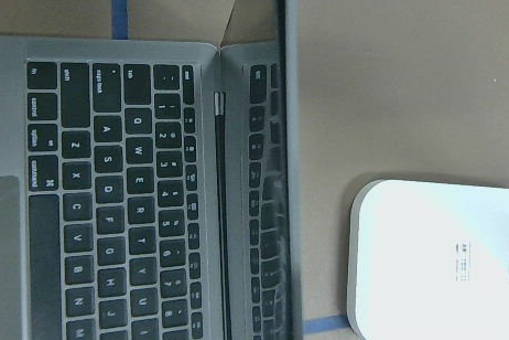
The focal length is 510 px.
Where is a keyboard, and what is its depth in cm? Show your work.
Pixel: (116, 227)
Edges: (27, 229), (202, 227)
Size in pixels = √((202 − 27)² + (229 − 227)²) = 175 px
Real size ≈ 10.5 cm
Depth = focal length × real size ÷ size in pixels = 510 × 10.5 ÷ 175 = 30.6 cm
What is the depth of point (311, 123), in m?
0.376
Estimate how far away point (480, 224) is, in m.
0.402
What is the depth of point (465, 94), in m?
0.423
